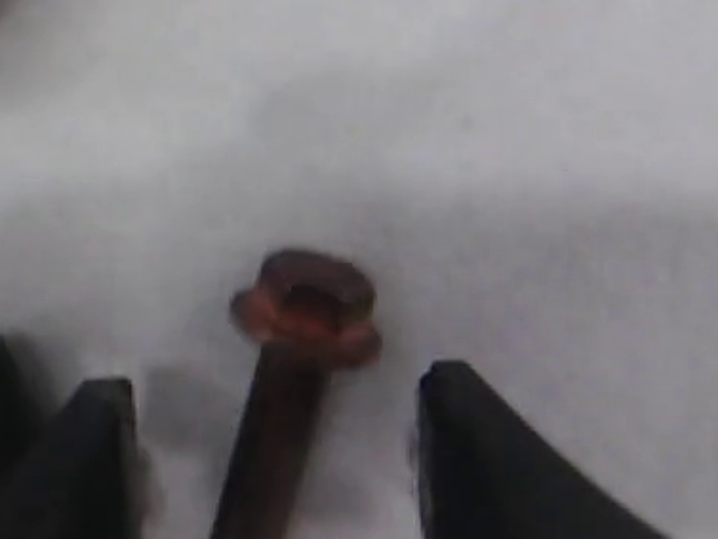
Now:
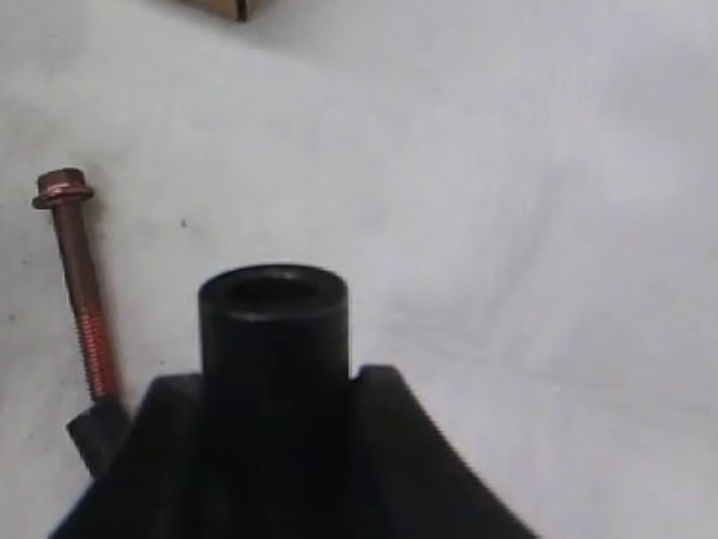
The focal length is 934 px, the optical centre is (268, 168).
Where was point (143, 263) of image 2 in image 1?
out of view
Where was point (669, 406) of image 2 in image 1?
out of view
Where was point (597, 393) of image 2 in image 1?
out of view
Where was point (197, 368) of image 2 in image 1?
out of view
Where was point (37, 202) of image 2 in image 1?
out of view
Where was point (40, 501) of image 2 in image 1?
out of view
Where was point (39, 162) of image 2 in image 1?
out of view
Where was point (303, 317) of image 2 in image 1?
on the gripper
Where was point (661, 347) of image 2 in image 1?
out of view
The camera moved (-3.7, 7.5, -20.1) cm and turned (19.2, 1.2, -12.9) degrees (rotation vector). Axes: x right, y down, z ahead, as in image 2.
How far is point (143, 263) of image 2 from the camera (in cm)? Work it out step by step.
In image 1: out of view, so can't triangulate
Estimated depth ≈ 31.4 cm
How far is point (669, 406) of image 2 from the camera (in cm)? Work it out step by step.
In image 1: out of view, so can't triangulate
Estimated depth ≈ 29.6 cm
